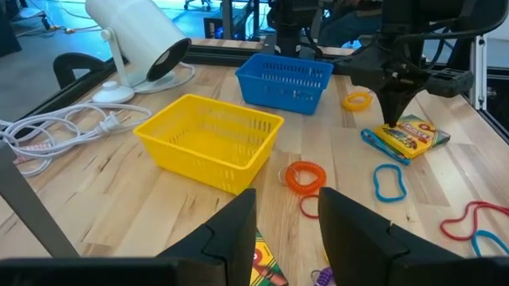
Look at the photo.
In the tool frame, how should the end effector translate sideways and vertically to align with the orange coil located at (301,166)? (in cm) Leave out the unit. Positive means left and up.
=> (-3.6, -9.0)
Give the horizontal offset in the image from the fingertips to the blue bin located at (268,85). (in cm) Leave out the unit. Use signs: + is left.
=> 0.7
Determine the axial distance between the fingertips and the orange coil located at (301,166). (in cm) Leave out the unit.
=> 24.6
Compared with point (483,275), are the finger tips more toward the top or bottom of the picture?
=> top
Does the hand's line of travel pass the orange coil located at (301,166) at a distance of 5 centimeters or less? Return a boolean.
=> false
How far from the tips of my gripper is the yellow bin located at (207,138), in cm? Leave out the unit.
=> 32.2
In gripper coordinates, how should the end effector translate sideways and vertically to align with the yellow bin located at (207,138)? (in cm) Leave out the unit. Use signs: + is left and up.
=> (9.5, -6.9)
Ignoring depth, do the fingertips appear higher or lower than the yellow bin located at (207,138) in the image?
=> lower
